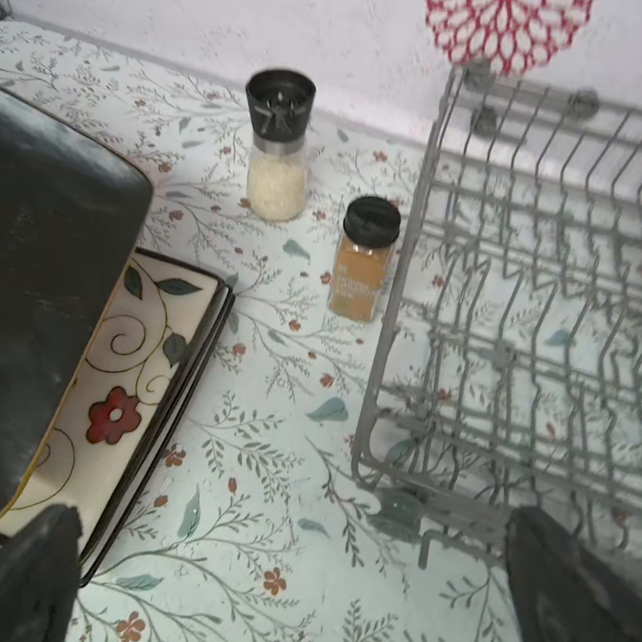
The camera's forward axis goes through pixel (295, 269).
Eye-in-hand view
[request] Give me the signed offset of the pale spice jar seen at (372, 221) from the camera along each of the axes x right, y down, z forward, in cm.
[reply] 5.8, -3.2, 35.2
